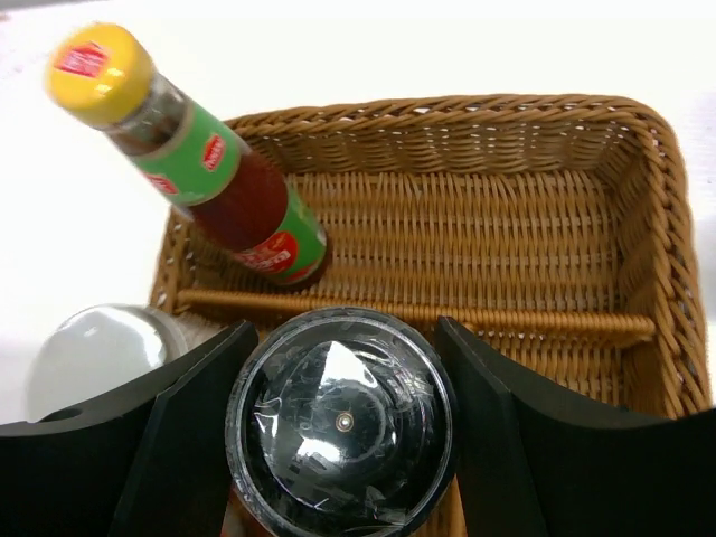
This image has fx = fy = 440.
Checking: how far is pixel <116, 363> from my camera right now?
14.7 cm
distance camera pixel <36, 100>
43.5 cm
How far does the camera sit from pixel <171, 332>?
15.7 cm
